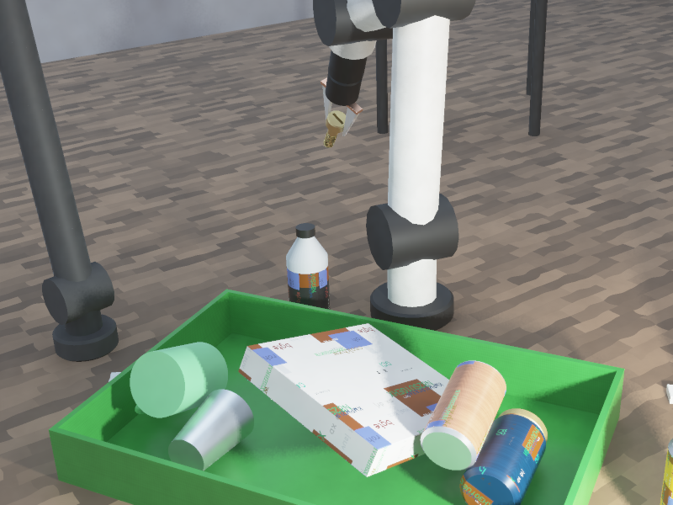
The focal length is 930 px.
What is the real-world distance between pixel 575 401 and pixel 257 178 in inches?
41.95

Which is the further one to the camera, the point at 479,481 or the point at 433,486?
the point at 433,486

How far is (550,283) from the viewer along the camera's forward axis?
1.586m

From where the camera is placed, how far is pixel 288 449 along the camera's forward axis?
1.184 meters

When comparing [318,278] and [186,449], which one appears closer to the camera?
[186,449]

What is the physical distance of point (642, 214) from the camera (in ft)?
6.047

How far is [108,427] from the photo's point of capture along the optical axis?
121.3 centimetres

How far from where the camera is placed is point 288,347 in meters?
1.154

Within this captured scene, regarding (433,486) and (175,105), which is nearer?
(433,486)

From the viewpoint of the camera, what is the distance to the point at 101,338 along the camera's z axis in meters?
1.402

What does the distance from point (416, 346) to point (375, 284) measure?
30.1 centimetres

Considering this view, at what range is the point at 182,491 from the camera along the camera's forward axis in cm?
105.3

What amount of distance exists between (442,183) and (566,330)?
0.666m

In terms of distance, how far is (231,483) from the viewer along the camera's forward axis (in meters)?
1.014

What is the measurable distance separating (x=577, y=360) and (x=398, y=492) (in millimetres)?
303

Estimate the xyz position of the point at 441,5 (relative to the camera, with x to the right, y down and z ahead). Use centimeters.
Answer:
(13.7, -32.4, 122.4)

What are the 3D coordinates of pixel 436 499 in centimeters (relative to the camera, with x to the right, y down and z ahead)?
(11.6, 28.8, 108.7)
